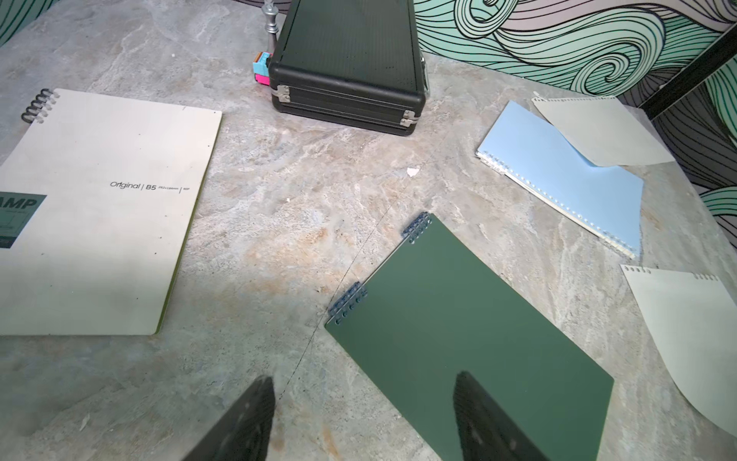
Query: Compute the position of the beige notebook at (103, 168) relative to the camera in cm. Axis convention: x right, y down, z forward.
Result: [-27.8, -6.6, 27.6]
